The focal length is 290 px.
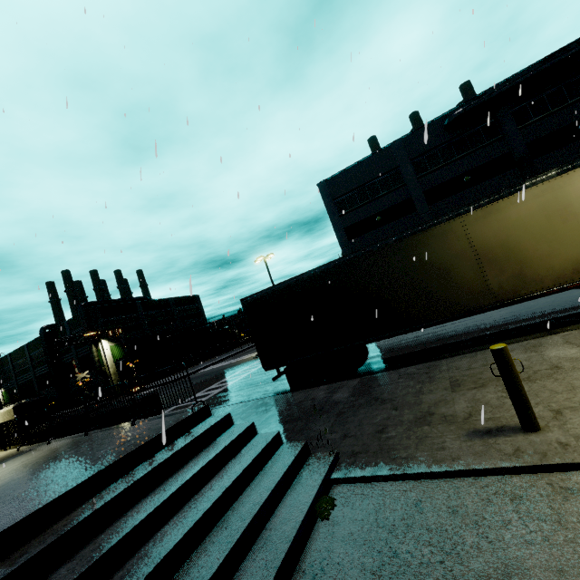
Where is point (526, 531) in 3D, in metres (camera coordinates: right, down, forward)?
(2.24, 2.29, 2.75)

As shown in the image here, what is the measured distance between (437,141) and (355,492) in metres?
30.1

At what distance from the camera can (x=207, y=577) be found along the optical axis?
290cm

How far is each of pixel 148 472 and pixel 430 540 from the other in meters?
3.67

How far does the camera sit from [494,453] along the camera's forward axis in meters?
3.78

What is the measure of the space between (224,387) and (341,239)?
19.2 metres

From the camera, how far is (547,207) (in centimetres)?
700

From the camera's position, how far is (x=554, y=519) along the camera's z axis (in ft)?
9.08

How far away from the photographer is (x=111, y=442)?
5645mm

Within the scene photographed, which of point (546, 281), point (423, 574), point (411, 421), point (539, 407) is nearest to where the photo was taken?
point (423, 574)

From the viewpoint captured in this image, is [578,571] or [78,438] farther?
[78,438]

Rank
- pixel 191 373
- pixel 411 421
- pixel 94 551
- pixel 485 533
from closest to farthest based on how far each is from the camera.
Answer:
pixel 485 533
pixel 94 551
pixel 411 421
pixel 191 373

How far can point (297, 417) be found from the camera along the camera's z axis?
25.0 feet

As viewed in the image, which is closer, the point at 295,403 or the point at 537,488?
the point at 537,488

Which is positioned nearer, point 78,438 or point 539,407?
point 539,407

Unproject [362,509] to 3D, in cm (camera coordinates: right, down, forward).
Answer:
(93, 284, 375)

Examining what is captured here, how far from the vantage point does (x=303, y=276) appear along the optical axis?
9852 millimetres

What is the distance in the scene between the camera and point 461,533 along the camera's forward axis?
2.96m

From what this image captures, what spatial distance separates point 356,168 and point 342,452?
29298 millimetres

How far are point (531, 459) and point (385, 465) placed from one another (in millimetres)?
1796

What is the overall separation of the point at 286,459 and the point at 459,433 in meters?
2.74

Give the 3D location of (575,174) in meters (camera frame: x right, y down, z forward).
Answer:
(6.64, -2.69, 6.75)

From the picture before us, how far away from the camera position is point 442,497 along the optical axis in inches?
138
